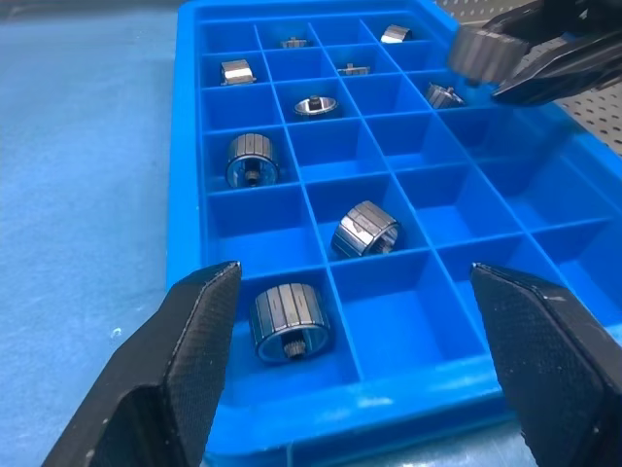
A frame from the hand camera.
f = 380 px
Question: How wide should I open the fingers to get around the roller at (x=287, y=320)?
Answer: Looks like 3.3 centimeters.

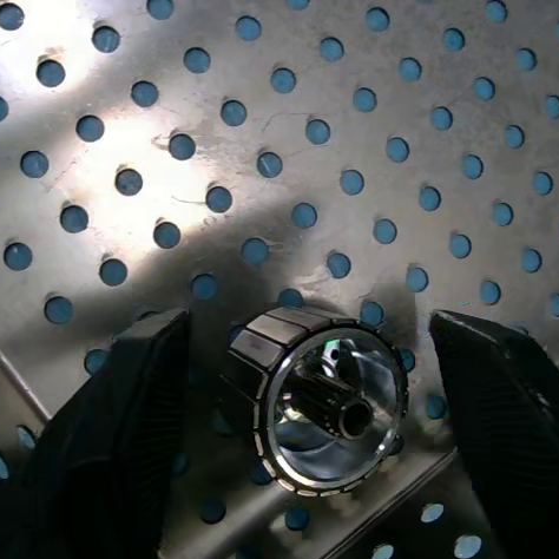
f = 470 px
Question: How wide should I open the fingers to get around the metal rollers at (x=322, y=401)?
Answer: Looks like 3.4 centimeters.

